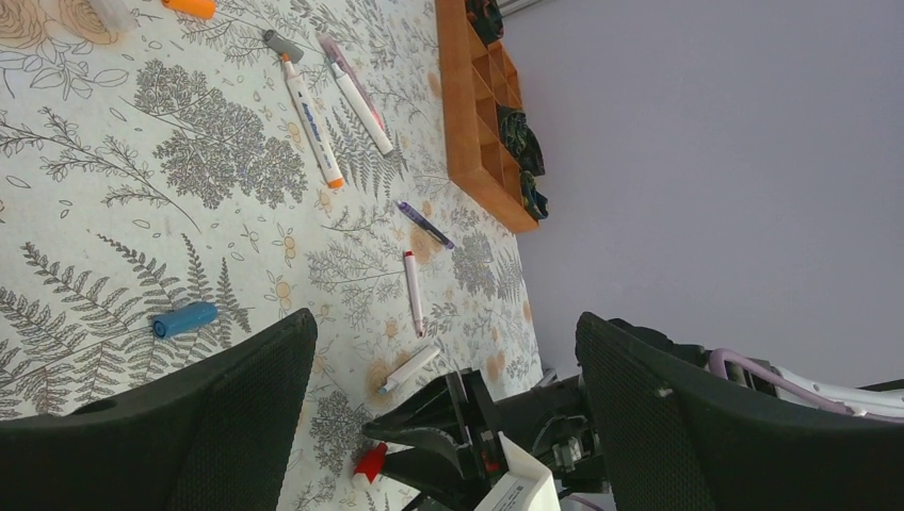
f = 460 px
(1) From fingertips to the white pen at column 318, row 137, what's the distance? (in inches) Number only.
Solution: 11
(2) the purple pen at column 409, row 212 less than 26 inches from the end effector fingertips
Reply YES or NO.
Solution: YES
